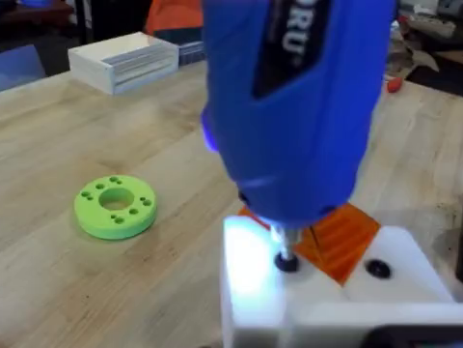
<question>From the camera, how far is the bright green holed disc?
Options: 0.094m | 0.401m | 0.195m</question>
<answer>0.401m</answer>
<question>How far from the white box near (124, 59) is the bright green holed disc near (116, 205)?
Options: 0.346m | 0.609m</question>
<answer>0.346m</answer>
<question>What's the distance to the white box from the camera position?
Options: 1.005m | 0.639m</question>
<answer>0.639m</answer>
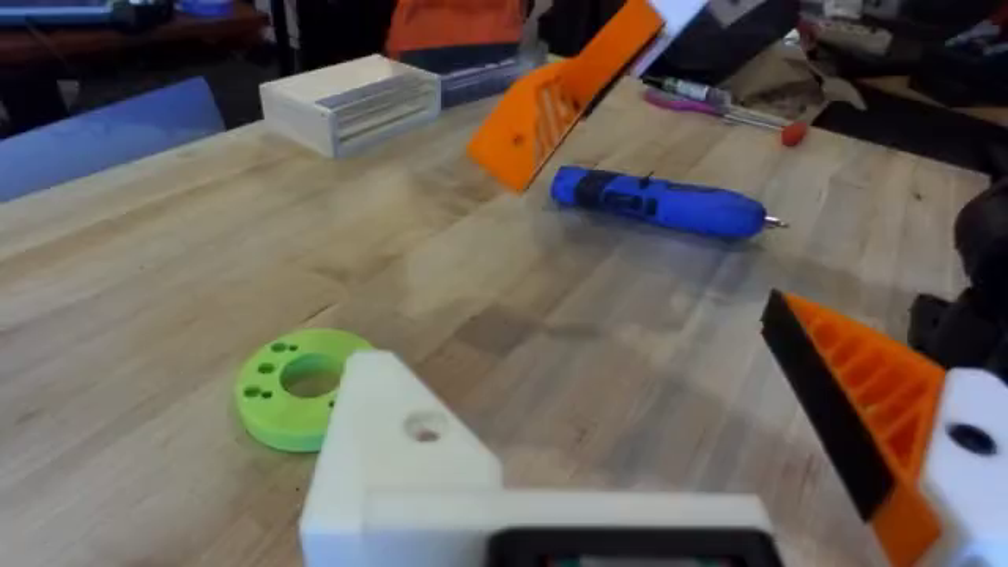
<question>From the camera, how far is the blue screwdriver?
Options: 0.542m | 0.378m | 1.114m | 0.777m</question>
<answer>0.542m</answer>
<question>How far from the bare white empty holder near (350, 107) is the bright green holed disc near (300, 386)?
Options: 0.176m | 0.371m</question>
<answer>0.371m</answer>
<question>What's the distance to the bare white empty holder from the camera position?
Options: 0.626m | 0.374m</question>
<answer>0.626m</answer>
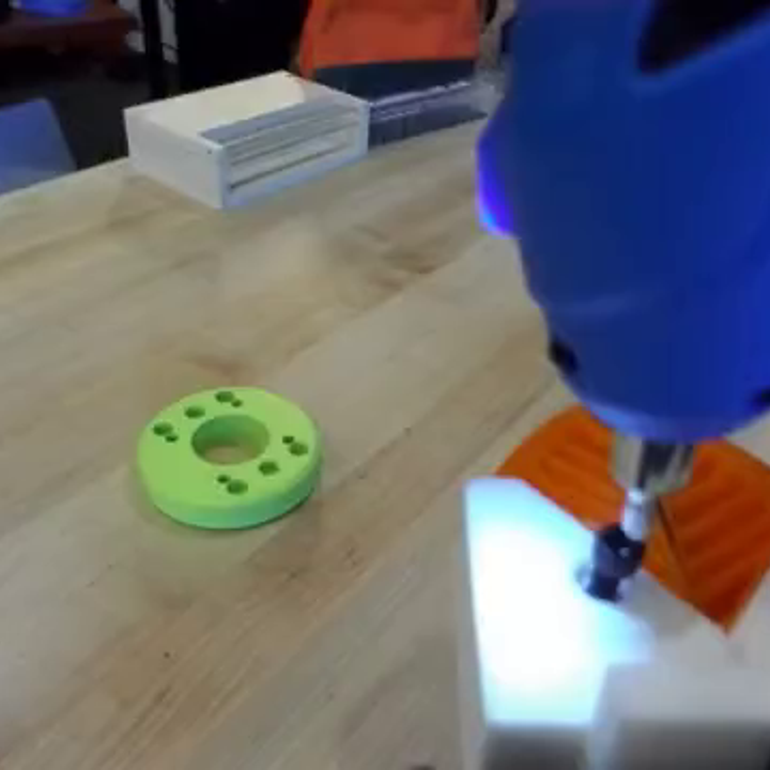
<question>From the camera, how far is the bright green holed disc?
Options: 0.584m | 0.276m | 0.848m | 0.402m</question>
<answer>0.402m</answer>
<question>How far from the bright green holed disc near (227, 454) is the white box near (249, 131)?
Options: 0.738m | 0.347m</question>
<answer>0.347m</answer>
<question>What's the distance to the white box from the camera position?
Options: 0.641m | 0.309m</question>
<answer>0.641m</answer>
